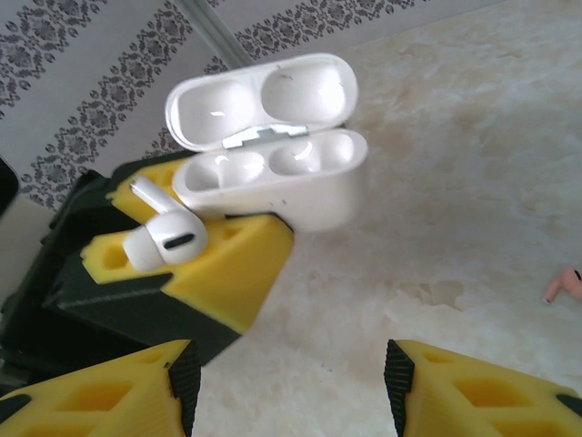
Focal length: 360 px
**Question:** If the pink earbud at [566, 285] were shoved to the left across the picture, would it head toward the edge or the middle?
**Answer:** the middle

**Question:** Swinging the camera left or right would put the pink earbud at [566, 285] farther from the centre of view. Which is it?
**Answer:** left

